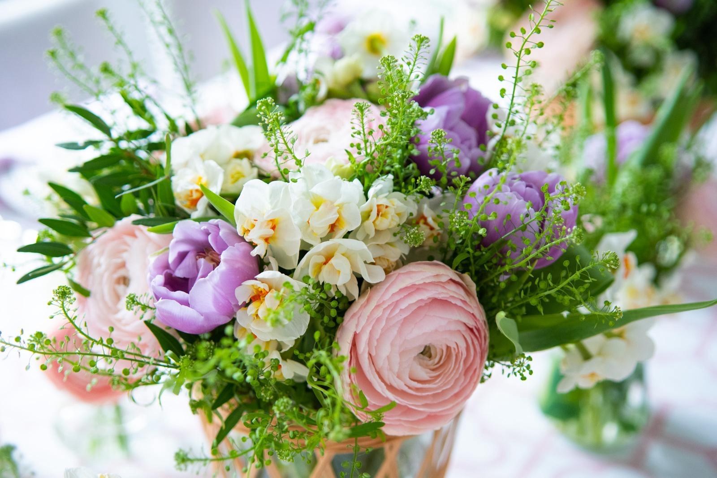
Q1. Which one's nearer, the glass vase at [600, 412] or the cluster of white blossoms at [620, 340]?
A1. the cluster of white blossoms

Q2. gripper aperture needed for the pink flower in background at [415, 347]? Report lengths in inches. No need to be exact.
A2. about 3 in

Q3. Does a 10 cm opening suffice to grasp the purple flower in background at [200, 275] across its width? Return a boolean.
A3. true

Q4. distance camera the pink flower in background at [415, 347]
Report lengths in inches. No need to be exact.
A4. about 17 in

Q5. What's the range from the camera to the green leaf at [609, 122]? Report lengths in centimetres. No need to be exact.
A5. about 66 cm

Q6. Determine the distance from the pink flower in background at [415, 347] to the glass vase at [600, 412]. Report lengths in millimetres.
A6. about 270 mm

